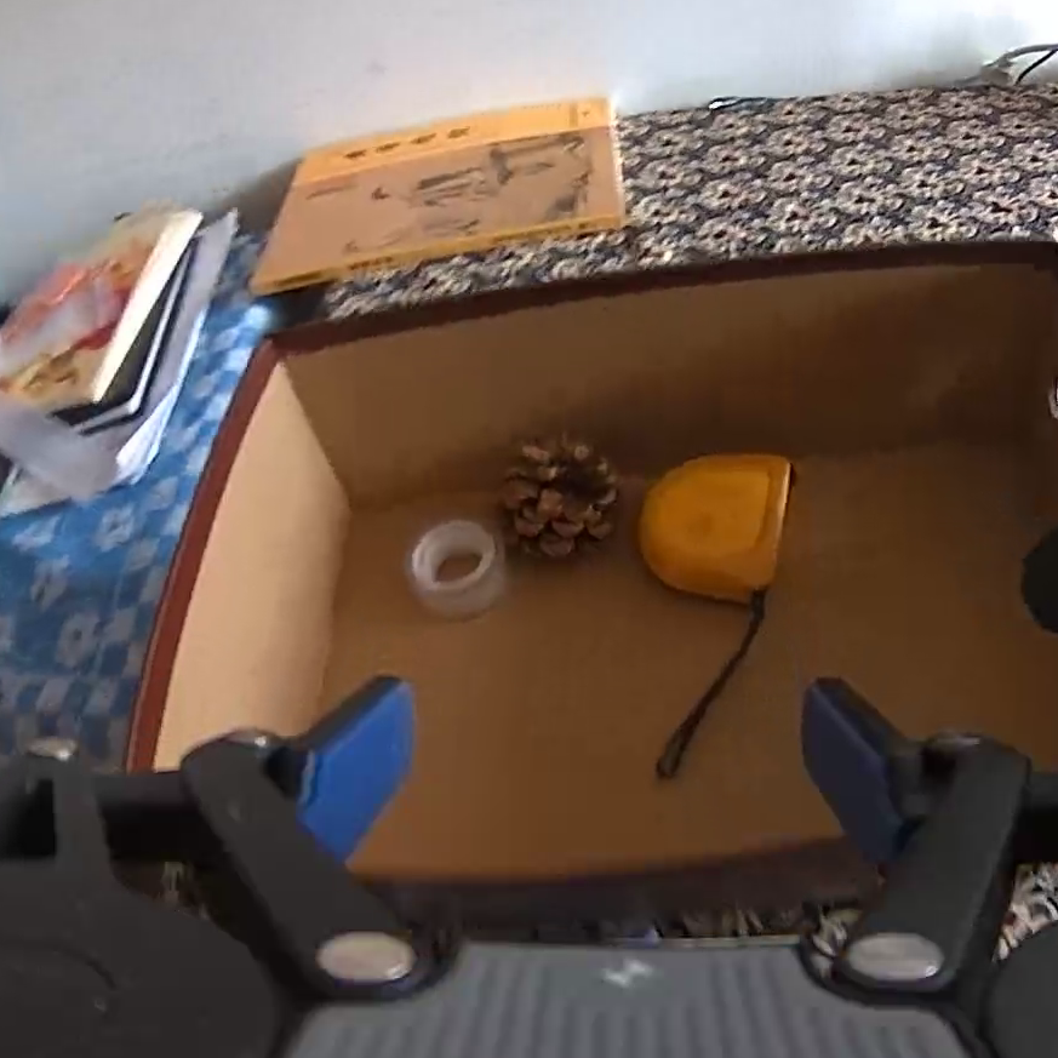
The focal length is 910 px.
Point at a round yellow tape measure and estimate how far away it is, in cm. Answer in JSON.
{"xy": [714, 524], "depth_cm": 34.5}
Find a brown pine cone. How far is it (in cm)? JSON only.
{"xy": [556, 497], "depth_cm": 35.0}
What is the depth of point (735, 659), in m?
0.325
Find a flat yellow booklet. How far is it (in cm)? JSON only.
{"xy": [449, 189], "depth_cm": 58.3}
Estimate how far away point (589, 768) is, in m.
0.306
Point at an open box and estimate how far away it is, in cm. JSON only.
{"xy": [910, 395], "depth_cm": 36.6}
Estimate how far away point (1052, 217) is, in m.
0.501
